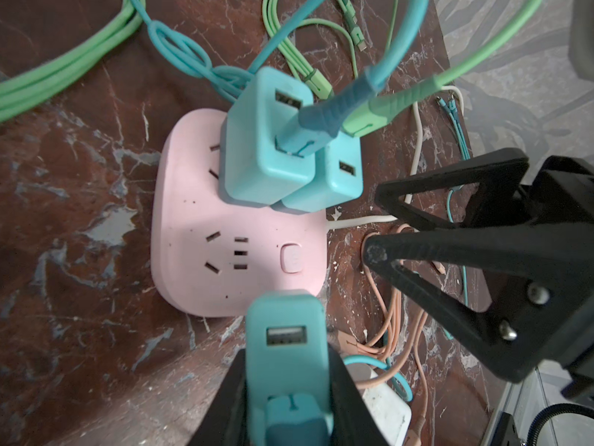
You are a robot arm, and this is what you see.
Measured from the camera, the closer of the spot at 64,219 and the spot at 239,387 is the spot at 239,387.
Measured from the camera, the closer of the spot at 142,282 and the spot at 358,102 is the spot at 358,102.
Measured from the camera, the closer of the socket located at 198,278 and the spot at 362,283 is the socket located at 198,278.
In camera coordinates, the spot at 39,73 has a depth of 0.102 meters.
The distance from the socket located at 198,278 to the spot at 39,73 is 0.105 meters.
From the look of it, the spot at 267,92 is 0.090 meters from the camera.
Going straight from the spot at 267,92 to the spot at 239,387 covers 0.091 meters.
